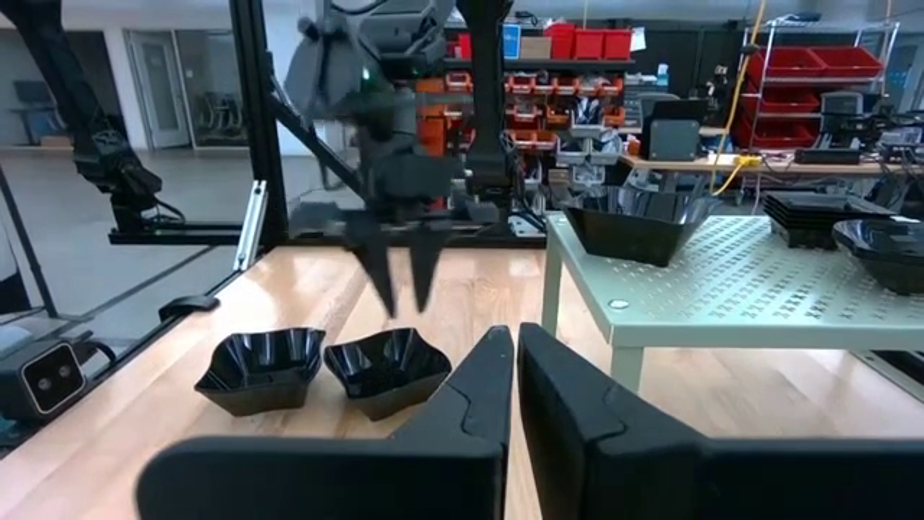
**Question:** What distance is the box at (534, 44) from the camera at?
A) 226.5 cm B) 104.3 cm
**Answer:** A

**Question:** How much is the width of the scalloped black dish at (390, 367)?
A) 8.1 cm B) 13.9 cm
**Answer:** A

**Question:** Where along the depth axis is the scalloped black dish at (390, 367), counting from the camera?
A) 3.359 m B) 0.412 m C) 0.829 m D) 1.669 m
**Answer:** B

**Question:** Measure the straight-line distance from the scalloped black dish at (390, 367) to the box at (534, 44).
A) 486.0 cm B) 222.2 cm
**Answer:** B

